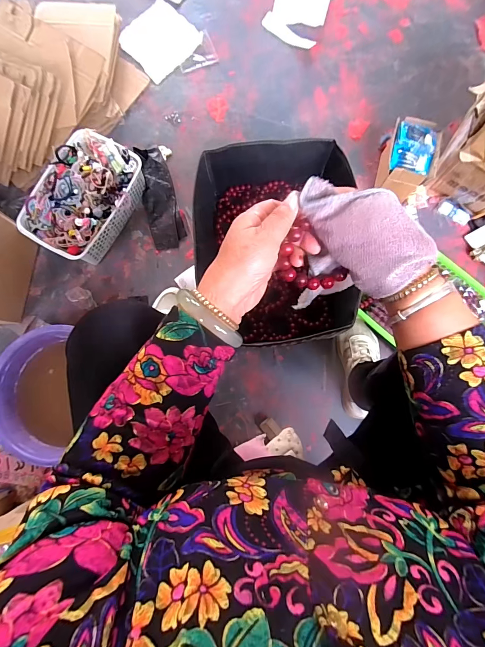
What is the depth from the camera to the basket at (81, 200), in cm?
78.2
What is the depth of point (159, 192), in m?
0.810
